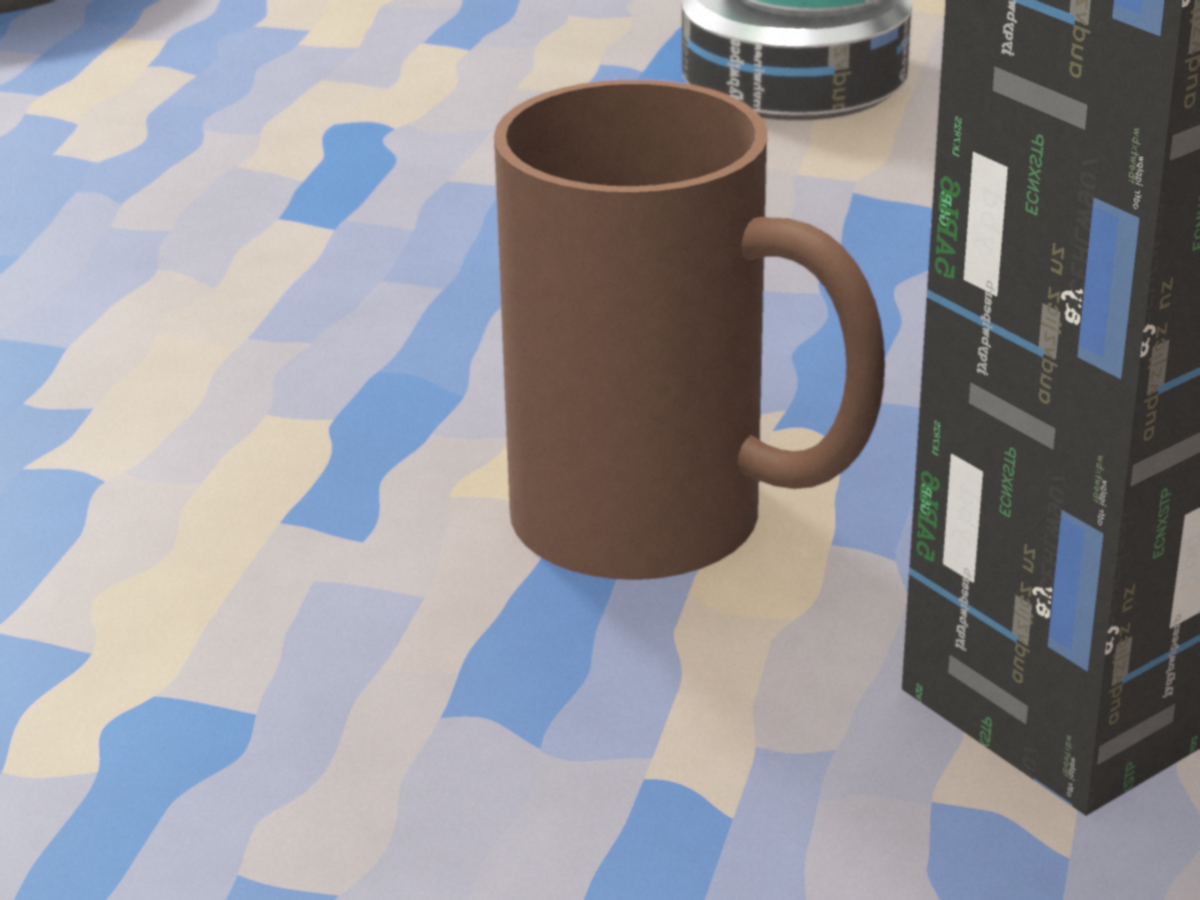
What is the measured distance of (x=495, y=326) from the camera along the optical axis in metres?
0.74

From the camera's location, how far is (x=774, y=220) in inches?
22.92

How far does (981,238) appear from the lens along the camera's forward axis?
0.50m

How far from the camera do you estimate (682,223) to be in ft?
1.87

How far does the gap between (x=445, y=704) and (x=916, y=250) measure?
277mm

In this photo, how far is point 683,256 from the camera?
0.57m

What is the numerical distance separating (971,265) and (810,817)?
0.428 ft

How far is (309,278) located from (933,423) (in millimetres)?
292

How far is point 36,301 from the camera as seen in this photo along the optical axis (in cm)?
75.8

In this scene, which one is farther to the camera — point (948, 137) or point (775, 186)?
point (775, 186)

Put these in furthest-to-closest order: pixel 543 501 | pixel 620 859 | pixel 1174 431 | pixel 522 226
pixel 543 501
pixel 522 226
pixel 620 859
pixel 1174 431

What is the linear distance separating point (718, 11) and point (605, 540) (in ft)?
1.03

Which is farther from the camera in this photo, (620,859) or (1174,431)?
(620,859)

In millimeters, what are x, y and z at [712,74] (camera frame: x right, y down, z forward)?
(41, -137, 871)

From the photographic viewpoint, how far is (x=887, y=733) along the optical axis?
1.855 ft

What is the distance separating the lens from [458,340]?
732mm

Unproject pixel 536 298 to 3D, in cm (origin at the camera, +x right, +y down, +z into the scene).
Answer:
(-1.6, -3.7, 58.9)
